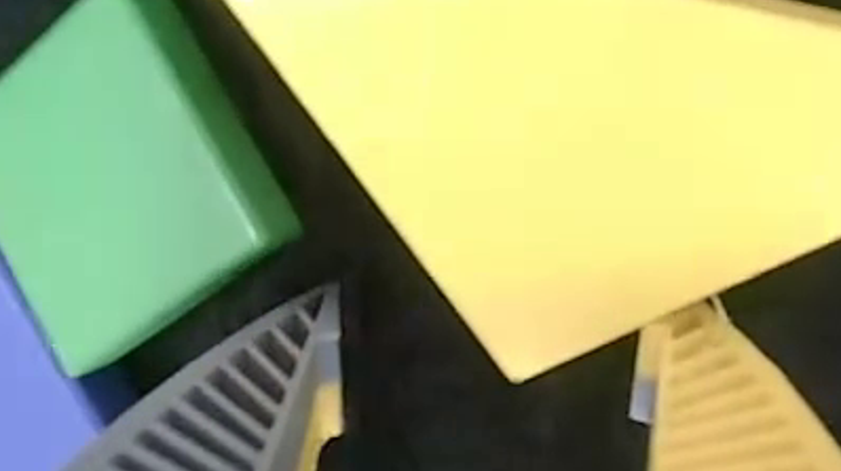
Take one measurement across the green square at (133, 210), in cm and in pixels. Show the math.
Actual span ≈ 3.7 cm
Edge pixels: (36, 40), (189, 308)
Span in the image = √((189 − 36)² + (308 − 40)²) = 309 px
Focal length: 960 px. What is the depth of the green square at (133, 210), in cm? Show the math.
Depth = focal length × actual span / span in the image = 960 × 3.7 / 309 = 11.5 cm
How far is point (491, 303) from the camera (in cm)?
11.2
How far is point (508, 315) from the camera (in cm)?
11.2
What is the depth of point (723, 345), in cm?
11.1
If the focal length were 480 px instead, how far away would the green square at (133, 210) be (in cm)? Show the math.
Depth = focal length × actual span / span in the image = 480 × 3.7 / 309 = 5.7 cm
